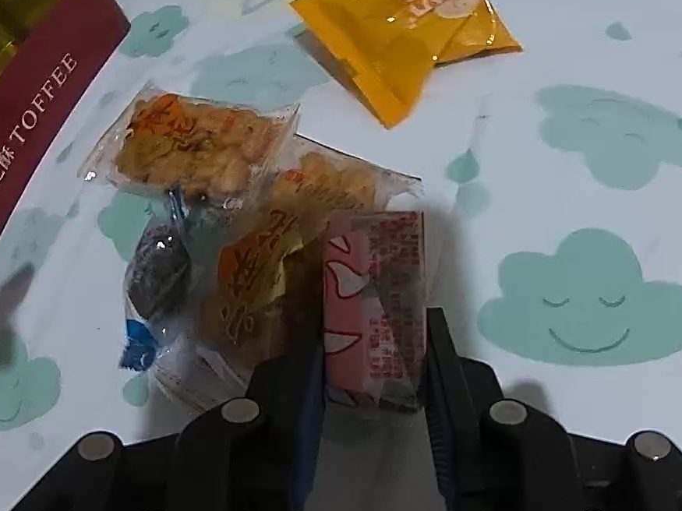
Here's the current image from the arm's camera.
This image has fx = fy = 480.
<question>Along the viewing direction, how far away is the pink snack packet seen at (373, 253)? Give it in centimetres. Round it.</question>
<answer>The pink snack packet seen at (373, 253) sits about 11 cm away.</answer>
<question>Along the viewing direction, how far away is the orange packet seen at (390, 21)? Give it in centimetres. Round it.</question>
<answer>The orange packet seen at (390, 21) sits about 18 cm away.</answer>
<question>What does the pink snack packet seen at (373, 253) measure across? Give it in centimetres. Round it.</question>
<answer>That'd be about 2 cm.</answer>
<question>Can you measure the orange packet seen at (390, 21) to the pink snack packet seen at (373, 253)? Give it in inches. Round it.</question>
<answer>4 in or so.</answer>
